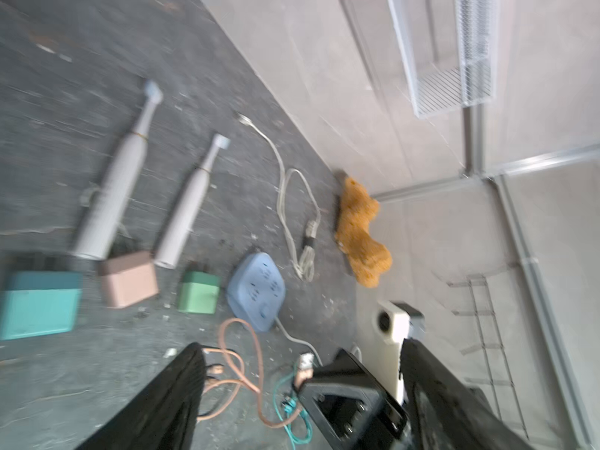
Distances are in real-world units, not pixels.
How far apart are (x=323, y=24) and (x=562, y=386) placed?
866 mm

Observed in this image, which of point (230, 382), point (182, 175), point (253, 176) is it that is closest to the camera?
point (182, 175)

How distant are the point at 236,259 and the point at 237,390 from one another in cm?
17.5

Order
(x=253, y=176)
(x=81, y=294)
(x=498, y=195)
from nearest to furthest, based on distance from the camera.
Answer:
(x=81, y=294) → (x=253, y=176) → (x=498, y=195)

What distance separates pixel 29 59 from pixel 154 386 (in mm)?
312

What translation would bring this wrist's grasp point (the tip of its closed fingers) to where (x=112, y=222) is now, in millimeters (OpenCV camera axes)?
(-183, -50, 149)

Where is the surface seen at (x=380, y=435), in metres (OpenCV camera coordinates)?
(0.073, 0.178, 0.233)

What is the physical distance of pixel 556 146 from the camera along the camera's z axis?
0.682 meters

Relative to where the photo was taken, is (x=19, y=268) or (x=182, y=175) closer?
(x=19, y=268)

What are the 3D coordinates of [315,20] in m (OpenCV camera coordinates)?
(0.029, -0.364, 0.462)

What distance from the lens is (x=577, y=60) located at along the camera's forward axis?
478 mm

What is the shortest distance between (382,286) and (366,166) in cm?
38.2

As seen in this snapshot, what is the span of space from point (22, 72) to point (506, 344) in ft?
3.140

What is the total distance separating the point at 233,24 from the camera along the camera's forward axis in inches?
18.59

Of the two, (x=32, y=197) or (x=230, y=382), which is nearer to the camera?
(x=32, y=197)

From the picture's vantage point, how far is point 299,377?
23.1 centimetres

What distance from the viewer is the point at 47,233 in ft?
0.733

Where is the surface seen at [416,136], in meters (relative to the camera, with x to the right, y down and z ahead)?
(0.330, -0.237, 0.700)

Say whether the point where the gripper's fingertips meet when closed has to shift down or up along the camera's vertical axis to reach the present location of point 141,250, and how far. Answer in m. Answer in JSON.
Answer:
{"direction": "up", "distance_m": 0.021}

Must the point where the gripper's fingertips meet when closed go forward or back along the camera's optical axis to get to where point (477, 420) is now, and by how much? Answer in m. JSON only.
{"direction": "back", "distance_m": 0.034}

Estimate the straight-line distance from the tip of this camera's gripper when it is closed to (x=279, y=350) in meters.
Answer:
0.399

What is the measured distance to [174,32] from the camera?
0.357 metres

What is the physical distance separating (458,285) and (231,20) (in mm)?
838

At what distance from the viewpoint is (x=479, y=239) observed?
2.435ft

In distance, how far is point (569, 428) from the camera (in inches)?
21.03

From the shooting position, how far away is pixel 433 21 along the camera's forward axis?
1.461 feet

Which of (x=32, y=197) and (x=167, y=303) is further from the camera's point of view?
(x=167, y=303)
